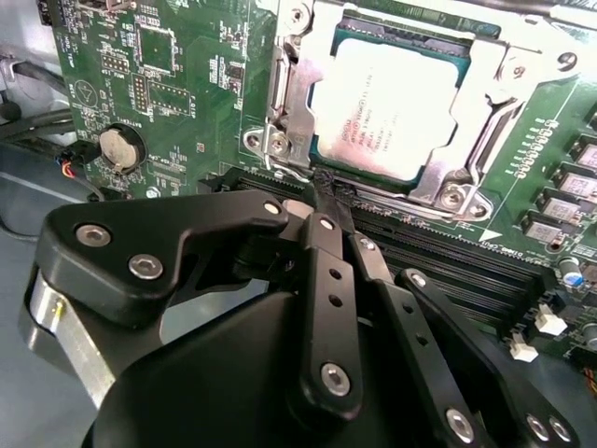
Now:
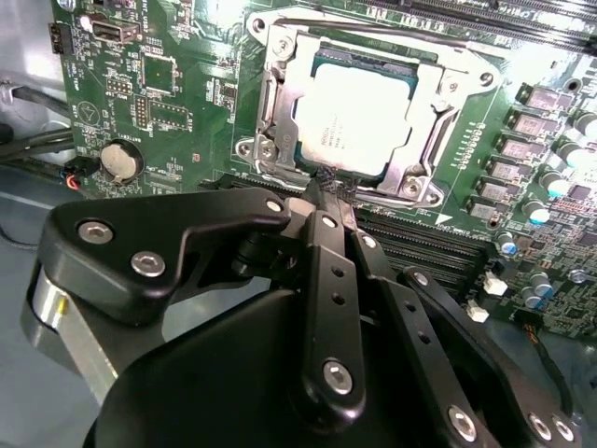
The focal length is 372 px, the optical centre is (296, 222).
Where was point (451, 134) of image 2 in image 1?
[509, 134]
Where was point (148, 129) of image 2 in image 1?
[148, 113]
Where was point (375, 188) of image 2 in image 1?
[406, 194]
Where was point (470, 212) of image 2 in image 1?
[526, 231]
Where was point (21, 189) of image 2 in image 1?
[28, 172]
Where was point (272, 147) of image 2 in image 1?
[284, 140]
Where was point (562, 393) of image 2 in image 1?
out of view
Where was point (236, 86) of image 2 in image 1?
[243, 65]
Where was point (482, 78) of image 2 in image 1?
[561, 60]
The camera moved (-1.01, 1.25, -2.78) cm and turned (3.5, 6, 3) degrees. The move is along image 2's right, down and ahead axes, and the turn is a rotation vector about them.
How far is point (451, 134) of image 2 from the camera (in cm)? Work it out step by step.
Same point in image 1: (509, 134)
Lens distortion: small
Without the rotation = (509, 134) rotated by (-3.5, -6, -3) degrees = (454, 152)
Shift in y = 152 - 134 = 18 px
Pixels from centre = 152 - 222 = -70 px
Depth = (focal length * move down - pixels from centre * move ahead) / shift = (372 * 1.25 - (-70) * (-2.78)) / 18 = (465 - 194.6) / 18 = 270.4 / 18 = 15.0 cm
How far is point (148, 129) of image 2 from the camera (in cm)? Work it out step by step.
Same point in image 1: (148, 113)
Lens distortion: small
Without the rotation = (148, 113) rotated by (-3.5, -6, -3) degrees = (98, 142)
Shift in x = 98 - 148 = -50 px
Pixels from centre = 98 - 296 = -198 px
Depth = (focal length * move right - pixels from centre * move ahead) / shift = (372 * (-1.01) - (-198) * (-2.78)) / (-50) = (-375.72 - 550.44) / (-50) = -926.16 / (-50) = 18.5 cm
